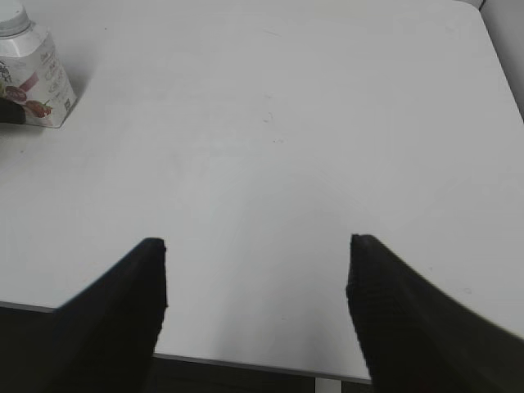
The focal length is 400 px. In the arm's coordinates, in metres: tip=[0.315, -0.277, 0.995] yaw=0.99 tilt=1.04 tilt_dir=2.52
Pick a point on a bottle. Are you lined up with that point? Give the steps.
Bottle: at (33, 70)
Going straight down, the gripper lands at: (236, 386)
Error right in the picture ≈ -0.201 m
Error up in the picture ≈ 0.264 m
Picture right, in the arm's axes = (cos(yaw), sin(yaw)) = (cos(0.99), sin(0.99)) = (0.549, 0.836)
Picture up, in the arm's axes = (-sin(yaw), cos(yaw)) = (-0.836, 0.549)
Move = error right × picture right + error up × picture up = -0.201 × (0.549, 0.836) + 0.264 × (-0.836, 0.549) = (-0.331, -0.023) m
Target = tip + move = (0.315, -0.277) + (-0.331, -0.023) = (-0.016, -0.300) m
Length of the move = √((-0.331)² + (-0.023)²) = 0.332 m
Lined up (within 0.02 m)? 0.332 ≥ 0.02, so no
